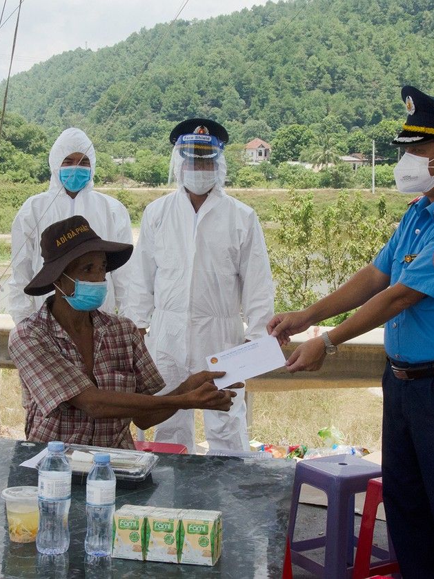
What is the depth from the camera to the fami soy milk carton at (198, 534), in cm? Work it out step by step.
Opposite edges: (201, 509), (201, 565)
Actual span parallel to the image plane: about 12.7 cm
Span in the image = 565 - 509 = 56 px
Focal length: about 800 px
Distance from the camera = focal length * actual span / span in the image = 800 * 12.7 / 56 = 181.4 cm
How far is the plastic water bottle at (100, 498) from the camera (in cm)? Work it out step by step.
Opposite edges: (102, 452), (98, 557)
Actual span parallel to the image plane: about 24.6 cm
Span in the image = sqrt((102 - 98)^2 + (557 - 452)^2) = 105 px
Distance from the camera = focal length * actual span / span in the image = 800 * 24.6 / 105 = 187.4 cm
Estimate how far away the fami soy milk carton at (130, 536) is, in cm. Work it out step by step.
Opposite edges: (134, 505), (134, 560)
Actual span parallel to the image plane: about 12.8 cm
Span in the image = 560 - 505 = 55 px
Distance from the camera = focal length * actual span / span in the image = 800 * 12.8 / 55 = 186.2 cm
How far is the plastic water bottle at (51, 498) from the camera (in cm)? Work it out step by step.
Opposite edges: (55, 441), (52, 555)
Actual span parallel to the image plane: about 26.9 cm
Span in the image = sqrt((55 - 52)^2 + (555 - 441)^2) = 114 px
Distance from the camera = focal length * actual span / span in the image = 800 * 26.9 / 114 = 188.8 cm
